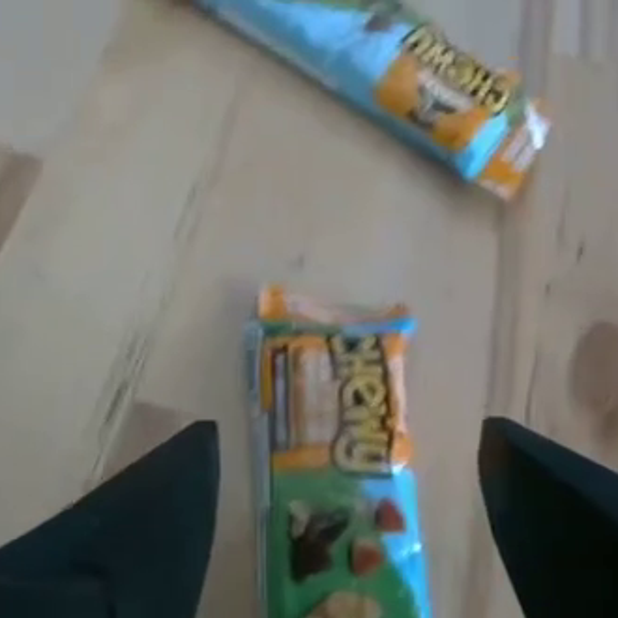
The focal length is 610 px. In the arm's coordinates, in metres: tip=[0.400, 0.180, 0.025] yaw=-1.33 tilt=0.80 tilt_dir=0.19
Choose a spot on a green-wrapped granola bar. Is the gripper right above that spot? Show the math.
Green-wrapped granola bar: at (339, 489)
Spot straight below the gripper: (339, 463)
Error right in the picture ≈ 0.000 m
Error up in the picture ≈ -0.005 m
Picture right, in the arm's axes = (cos(yaw), sin(yaw)) = (cos(-1.33), sin(-1.33)) = (0.238, -0.971)
Picture up, in the arm's axes = (-sin(yaw), cos(yaw)) = (0.971, 0.238)
Move = error right * picture right + error up * picture up = 0.000 * (0.238, -0.971) + (-0.005) * (0.971, 0.238) = (-0.005, -0.001) m
Goal = tip + move = (0.400, 0.180) + (-0.005, -0.001) = (0.395, 0.179) m
Length of the move = sqrt((-0.005)^2 + (-0.001)^2) = 0.005 m
Lined up (within 0.02 m)? 0.005 < 0.02, so yes
